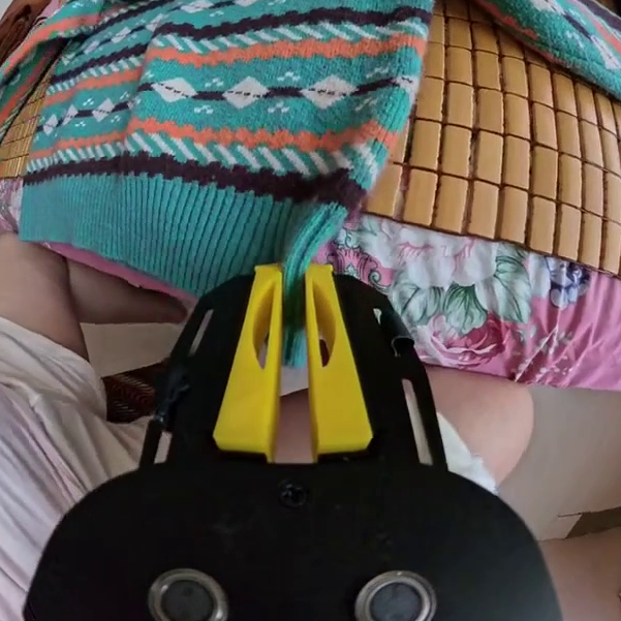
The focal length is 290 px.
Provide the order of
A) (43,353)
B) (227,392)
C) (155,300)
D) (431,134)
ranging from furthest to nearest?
(155,300) > (43,353) > (431,134) > (227,392)

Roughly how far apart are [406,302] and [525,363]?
11.1cm

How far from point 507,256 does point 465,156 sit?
7.6 cm

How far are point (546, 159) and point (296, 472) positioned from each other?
0.24m

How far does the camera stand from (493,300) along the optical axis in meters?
0.18

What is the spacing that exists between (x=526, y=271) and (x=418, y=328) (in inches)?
3.46

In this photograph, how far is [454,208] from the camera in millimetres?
174

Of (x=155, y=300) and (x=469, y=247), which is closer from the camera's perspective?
(x=469, y=247)

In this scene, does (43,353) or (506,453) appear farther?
(43,353)

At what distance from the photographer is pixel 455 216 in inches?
6.87

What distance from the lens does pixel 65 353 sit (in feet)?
1.00

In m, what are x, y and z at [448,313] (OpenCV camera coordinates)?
(0.096, 0.004, 0.190)

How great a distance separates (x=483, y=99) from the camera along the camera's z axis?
15.6 centimetres

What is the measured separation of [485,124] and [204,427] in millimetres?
240

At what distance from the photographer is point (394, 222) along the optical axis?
18.9 cm

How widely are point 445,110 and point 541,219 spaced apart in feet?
0.35

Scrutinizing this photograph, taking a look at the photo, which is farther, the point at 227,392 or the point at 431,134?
the point at 431,134

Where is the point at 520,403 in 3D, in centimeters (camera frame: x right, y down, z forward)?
(17.4, 8.3, 20.2)

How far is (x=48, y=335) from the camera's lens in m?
0.31

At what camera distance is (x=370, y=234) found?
19.4cm

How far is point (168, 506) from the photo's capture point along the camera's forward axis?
1.77 inches

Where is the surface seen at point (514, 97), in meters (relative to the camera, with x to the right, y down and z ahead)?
(0.160, -0.153, 0.149)

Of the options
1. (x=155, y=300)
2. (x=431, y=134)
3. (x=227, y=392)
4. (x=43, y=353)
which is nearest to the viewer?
(x=227, y=392)
